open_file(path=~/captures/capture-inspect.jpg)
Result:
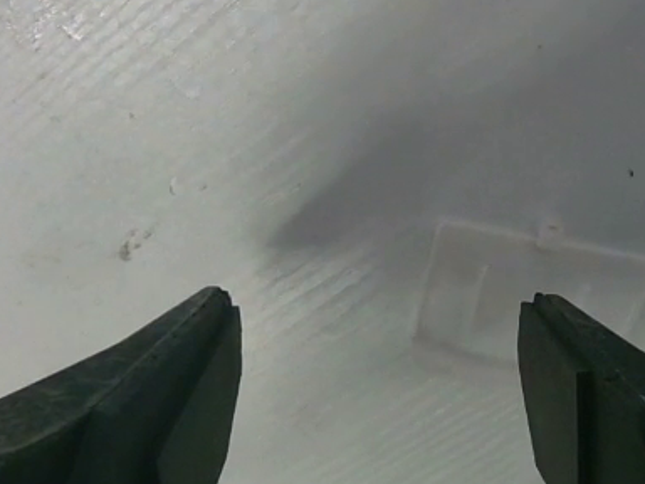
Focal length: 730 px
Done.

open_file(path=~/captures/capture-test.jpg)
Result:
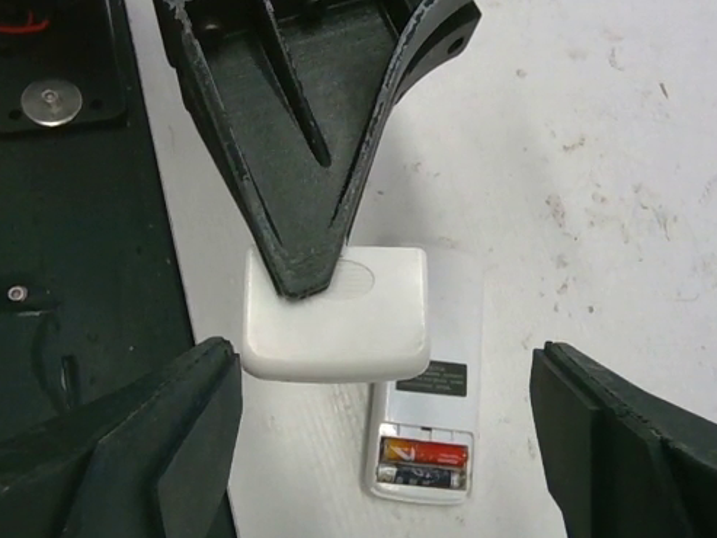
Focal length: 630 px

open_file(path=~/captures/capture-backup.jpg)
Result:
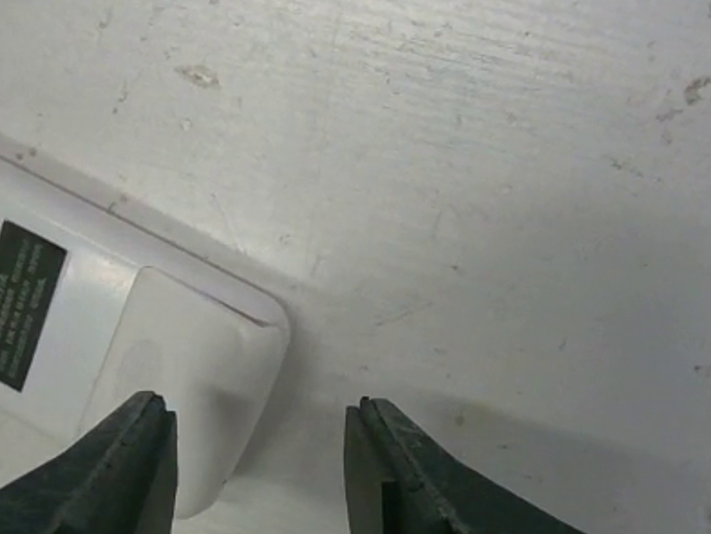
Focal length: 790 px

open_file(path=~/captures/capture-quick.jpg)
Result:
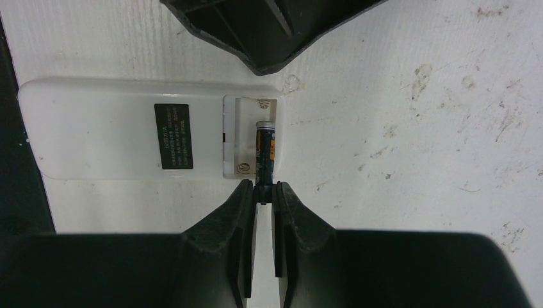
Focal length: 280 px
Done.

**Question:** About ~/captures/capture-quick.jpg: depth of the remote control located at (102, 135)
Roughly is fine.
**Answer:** around 14 centimeters

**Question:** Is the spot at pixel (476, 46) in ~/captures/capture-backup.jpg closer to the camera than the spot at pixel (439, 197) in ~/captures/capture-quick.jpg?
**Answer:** yep

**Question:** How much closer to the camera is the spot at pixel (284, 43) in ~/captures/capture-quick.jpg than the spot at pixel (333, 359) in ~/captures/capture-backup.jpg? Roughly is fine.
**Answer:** 7 centimeters

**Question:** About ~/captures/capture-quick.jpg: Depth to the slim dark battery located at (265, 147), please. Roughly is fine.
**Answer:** around 14 centimeters

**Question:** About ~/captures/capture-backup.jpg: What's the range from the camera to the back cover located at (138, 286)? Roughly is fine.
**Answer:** around 17 centimeters

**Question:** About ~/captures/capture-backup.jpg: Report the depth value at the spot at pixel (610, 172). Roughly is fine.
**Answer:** around 16 centimeters

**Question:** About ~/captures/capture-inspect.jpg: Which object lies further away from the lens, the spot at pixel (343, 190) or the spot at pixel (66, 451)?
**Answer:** the spot at pixel (343, 190)

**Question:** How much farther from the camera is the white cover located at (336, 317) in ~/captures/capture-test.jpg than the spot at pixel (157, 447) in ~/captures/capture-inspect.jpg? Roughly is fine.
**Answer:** 7 centimeters

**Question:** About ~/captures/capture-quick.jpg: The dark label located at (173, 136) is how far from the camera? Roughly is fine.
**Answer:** around 15 centimeters

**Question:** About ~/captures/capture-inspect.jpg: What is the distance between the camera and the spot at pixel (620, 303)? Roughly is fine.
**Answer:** around 16 centimeters

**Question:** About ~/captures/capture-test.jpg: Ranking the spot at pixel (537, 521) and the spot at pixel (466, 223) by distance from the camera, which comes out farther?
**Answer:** the spot at pixel (466, 223)

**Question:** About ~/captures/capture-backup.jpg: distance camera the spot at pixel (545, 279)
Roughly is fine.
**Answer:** around 17 centimeters

